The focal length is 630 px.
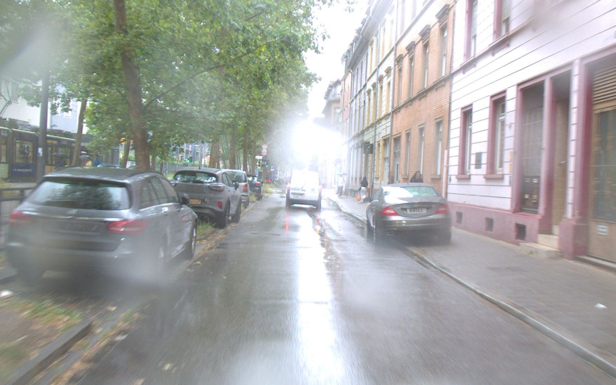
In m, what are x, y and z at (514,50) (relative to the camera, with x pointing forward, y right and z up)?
(14.82, 4.91, 3.21)

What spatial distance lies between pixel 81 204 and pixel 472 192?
12.8 m

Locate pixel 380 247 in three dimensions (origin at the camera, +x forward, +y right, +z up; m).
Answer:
(14.40, 1.65, -1.21)

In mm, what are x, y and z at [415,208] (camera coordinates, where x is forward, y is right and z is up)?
(14371, 2454, -338)

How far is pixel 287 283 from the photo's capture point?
29.7 feet

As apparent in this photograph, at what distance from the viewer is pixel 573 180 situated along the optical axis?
1153 centimetres

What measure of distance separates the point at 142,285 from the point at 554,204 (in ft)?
28.3

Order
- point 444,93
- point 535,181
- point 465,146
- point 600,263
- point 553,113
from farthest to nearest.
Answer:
1. point 444,93
2. point 465,146
3. point 535,181
4. point 553,113
5. point 600,263

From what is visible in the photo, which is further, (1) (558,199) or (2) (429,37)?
(2) (429,37)

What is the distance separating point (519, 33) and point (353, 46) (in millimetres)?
44133

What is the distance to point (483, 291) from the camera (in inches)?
344

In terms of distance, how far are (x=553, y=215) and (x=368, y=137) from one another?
3045 centimetres

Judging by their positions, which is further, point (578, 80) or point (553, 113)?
point (553, 113)

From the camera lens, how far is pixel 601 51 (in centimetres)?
1058

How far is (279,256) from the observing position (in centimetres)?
1189

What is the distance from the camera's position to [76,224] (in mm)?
7275

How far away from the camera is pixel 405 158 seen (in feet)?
93.8

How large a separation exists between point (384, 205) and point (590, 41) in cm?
552

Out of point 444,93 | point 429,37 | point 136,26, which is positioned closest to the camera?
point 136,26

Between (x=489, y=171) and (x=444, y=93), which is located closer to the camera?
(x=489, y=171)

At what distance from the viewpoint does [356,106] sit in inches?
2006

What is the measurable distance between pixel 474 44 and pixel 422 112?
6283 mm

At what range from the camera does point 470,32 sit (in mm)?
19052
